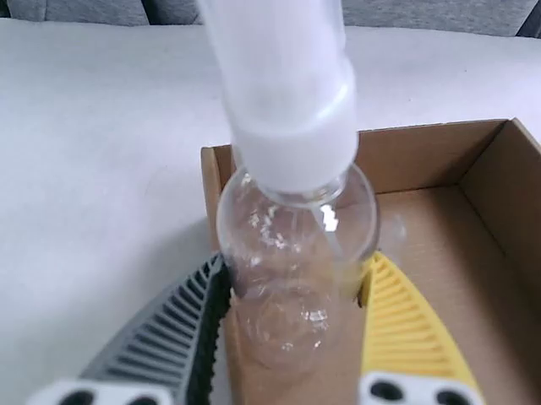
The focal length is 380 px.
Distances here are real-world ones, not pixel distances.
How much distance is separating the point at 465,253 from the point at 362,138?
3.65 inches

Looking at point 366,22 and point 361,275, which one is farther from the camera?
point 366,22

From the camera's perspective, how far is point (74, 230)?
22.4cm

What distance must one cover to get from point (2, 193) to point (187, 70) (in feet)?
0.588

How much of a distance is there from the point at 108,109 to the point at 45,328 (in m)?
0.175

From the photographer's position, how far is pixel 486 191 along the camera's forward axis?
226mm

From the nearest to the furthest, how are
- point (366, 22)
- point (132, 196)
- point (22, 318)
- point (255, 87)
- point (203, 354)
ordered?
point (255, 87) → point (203, 354) → point (22, 318) → point (132, 196) → point (366, 22)

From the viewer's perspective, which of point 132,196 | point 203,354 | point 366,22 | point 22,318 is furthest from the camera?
point 366,22

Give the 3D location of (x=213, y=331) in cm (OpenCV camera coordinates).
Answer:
(-1.6, 3.5, 10.4)

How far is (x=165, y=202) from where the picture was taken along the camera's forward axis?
241 mm

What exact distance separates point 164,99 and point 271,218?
251mm

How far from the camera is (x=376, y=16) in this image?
340 millimetres

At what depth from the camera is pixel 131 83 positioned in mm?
320

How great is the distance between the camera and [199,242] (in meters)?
0.223

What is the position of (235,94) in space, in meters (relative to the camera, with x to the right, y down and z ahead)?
(-0.006, -0.019, 0.067)

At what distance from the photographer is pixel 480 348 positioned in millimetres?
190

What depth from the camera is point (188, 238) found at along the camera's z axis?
0.739 ft

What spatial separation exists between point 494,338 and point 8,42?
0.439m

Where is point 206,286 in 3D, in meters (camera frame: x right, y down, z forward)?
(-0.018, 0.023, 0.108)

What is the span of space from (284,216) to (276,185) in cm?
1.3

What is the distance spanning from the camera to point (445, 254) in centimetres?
22.2

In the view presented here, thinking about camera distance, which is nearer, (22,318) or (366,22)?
(22,318)

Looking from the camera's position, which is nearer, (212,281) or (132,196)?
(212,281)
